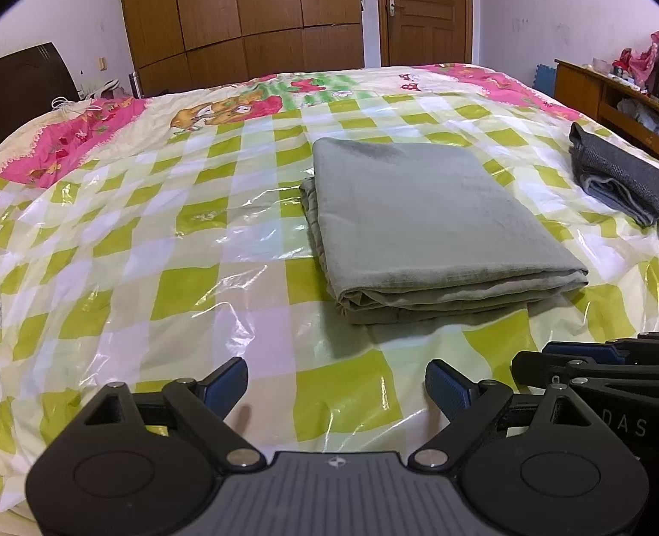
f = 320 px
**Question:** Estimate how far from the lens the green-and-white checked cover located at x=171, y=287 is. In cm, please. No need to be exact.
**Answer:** 25 centimetres

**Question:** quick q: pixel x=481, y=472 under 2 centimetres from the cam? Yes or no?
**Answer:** No

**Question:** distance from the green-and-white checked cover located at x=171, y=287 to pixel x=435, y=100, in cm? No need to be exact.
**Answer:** 60 centimetres

